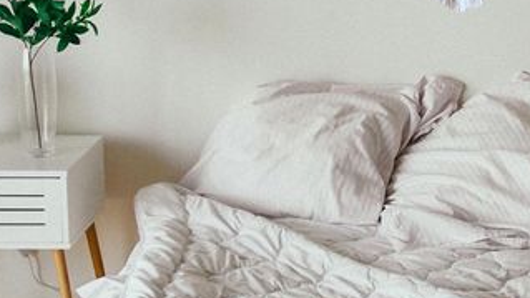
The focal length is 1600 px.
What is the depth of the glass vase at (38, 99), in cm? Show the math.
Endpoints: (38, 47), (41, 154)
Actual size ~ 25.7 cm
Size in the image = sqrt((41 - 38)**2 + (154 - 47)**2) = 107 px
Distance = focal length * actual size / size in the image = 1600 * 25.7 / 107 = 384.3 cm
